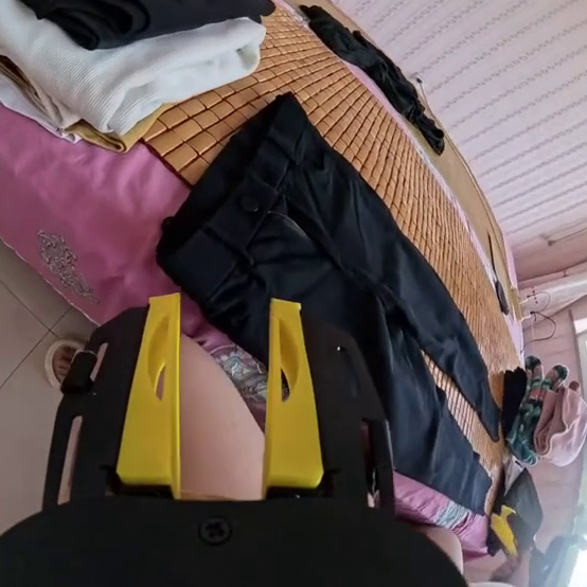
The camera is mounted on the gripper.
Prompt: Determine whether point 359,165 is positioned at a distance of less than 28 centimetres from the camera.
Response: no

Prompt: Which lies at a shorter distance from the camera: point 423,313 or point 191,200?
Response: point 191,200

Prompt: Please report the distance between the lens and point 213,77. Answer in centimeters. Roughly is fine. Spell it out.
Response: twenty-five centimetres

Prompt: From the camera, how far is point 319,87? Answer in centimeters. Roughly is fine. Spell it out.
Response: fifty-nine centimetres

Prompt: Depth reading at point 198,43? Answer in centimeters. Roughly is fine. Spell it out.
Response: twenty-one centimetres

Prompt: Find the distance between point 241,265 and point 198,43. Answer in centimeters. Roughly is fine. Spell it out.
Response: twenty-two centimetres

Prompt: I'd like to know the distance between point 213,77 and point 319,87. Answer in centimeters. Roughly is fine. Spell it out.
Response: forty-four centimetres

